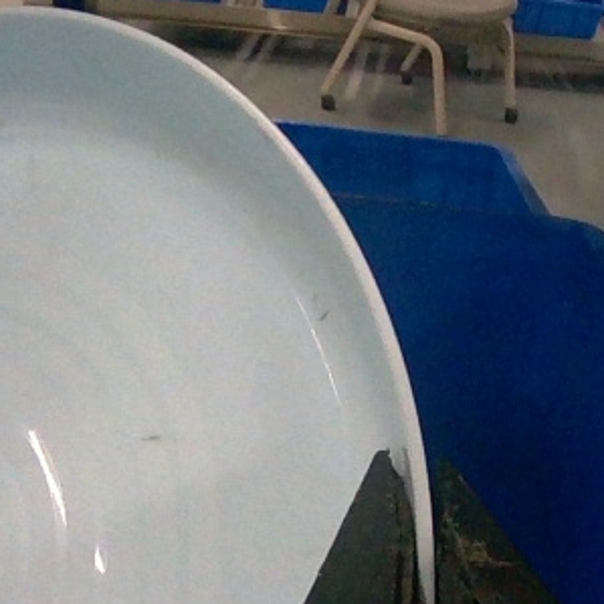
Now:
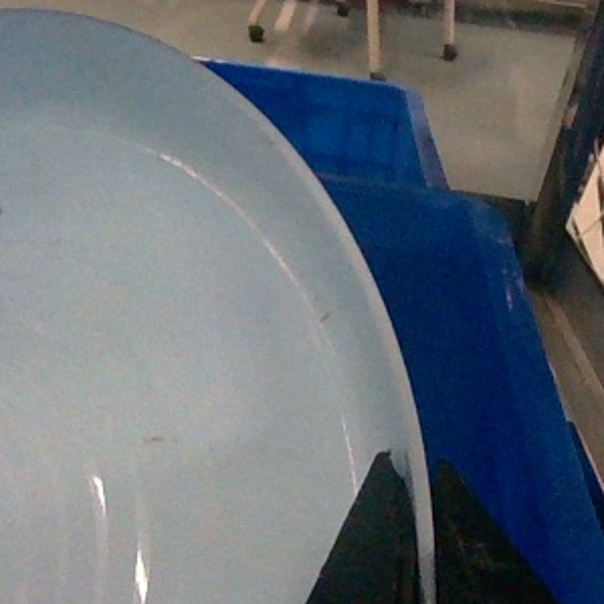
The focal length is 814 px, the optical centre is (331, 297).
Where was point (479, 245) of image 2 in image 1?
[594, 253]
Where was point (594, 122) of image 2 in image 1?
out of view
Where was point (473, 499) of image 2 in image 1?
on the gripper
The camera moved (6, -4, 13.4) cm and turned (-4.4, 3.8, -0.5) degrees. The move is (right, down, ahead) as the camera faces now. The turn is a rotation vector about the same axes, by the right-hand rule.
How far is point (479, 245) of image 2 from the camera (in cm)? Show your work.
In image 1: (594, 253)
Lens distortion: small
Corrected for the turn = (594, 253) rotated by (4.4, -3.8, 0.5) degrees = (538, 193)
Parallax in x = 538 - 479 = 59 px
Pixels from centre = 538 - 331 = 207 px
Depth = (focal length * move right - pixels from centre * move ahead) / parallax = (814 * 6 - 207 * 13.4) / 59 = (4884 - 2773.8) / 59 = 2110.2 / 59 = 35.8 cm
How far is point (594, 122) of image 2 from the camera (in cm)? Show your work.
In image 1: out of view, so can't triangulate
Depth by eye ~ 82.9 cm
